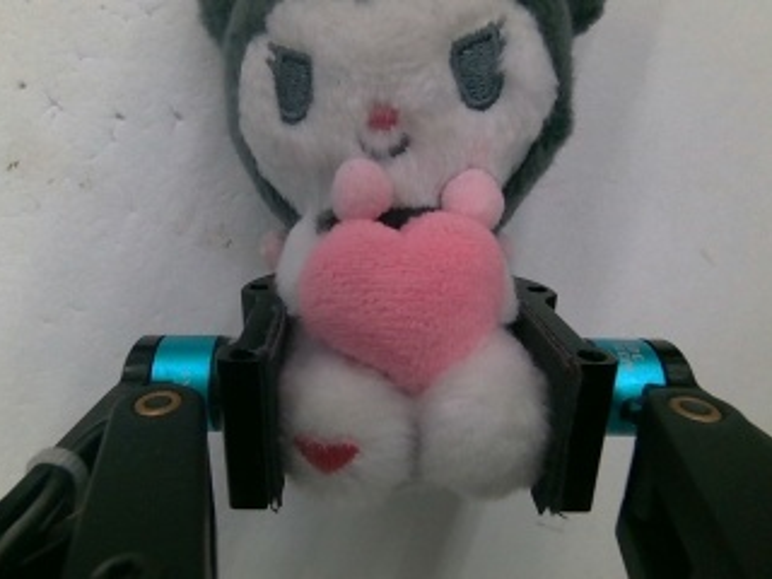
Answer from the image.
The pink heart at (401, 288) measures 0.9 inches across.
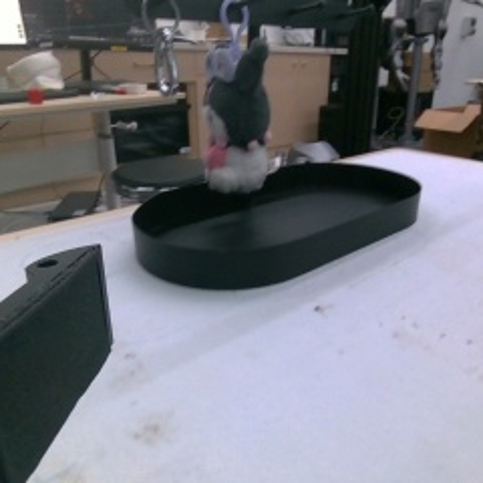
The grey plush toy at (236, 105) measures 2.0 inches across.
